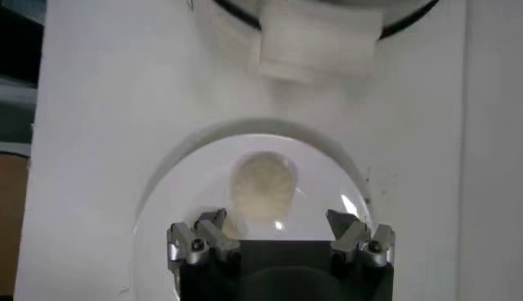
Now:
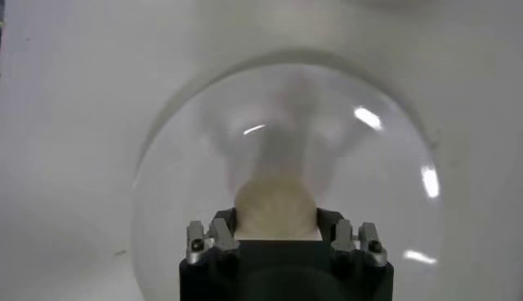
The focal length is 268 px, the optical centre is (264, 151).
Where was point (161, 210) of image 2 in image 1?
[155, 253]
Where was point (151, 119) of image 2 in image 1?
[143, 182]
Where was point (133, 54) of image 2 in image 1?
[127, 134]
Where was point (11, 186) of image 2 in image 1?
[35, 246]
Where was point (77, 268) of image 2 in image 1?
out of view
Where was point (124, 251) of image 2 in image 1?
[127, 290]
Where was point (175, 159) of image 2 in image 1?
[163, 211]
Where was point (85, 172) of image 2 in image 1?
[93, 228]
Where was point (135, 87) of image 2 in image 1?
[130, 159]
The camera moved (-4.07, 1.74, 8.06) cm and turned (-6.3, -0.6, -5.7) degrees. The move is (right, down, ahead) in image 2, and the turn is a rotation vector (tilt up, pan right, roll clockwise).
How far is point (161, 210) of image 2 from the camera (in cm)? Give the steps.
Same point in image 1: (155, 253)
Lens distortion: small
With the camera's turn undone = (155, 253) rotated by (6.3, 0.6, 5.7) degrees = (154, 210)
Shift in x = 154 − 161 = -7 px, too small to triangulate
Estimated depth ≈ 26.5 cm
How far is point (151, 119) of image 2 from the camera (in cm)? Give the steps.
Same point in image 1: (143, 182)
Lens distortion: small
With the camera's turn undone = (143, 182) rotated by (6.3, 0.6, 5.7) degrees = (146, 140)
Shift in y = 140 − 119 = 21 px
Pixels from centre = 140 − 151 = -11 px
Depth = (focal length × move down − pixels from centre × move ahead) / shift = (268 × 1.74 − (-11) × 8.06) / 21 = (466.32 − (-88.66)) / 21 = 554.98 / 21 = 26.4 cm
